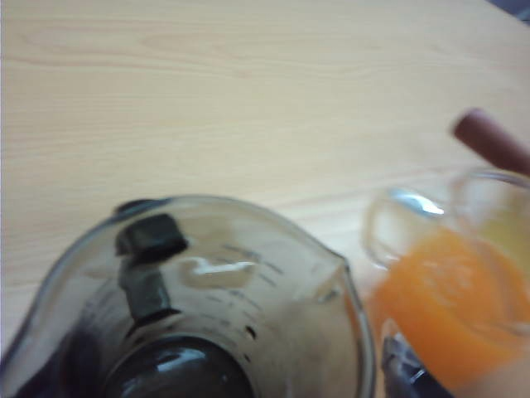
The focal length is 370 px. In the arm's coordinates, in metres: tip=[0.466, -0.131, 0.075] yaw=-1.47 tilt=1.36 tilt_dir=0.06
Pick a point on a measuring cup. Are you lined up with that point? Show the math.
Measuring cup: pixel (157, 323)
Going straight down, the gripper lands at: (219, 394)
Error right in the image ≈ -0.023 m
Error up in the image ≈ 0.018 m
Image right, in the arm's axes = (cos(yaw), sin(yaw)) = (cos(-1.47), sin(-1.47)) = (0.101, -0.995)
Image up, in the arm's axes = (-sin(yaw), cos(yaw)) = (0.995, 0.101)
Move = error right × image right + error up × image up = -0.023 × (0.101, -0.995) + 0.018 × (0.995, 0.101) = (0.016, 0.025) m
Target = tip + move = (0.466, -0.131) + (0.016, 0.025) = (0.482, -0.106) m
Length of the move = √(0.016² + 0.025²) = 0.030 m
Lined up (within 0.02 m)? 0.030 ≥ 0.02, so no
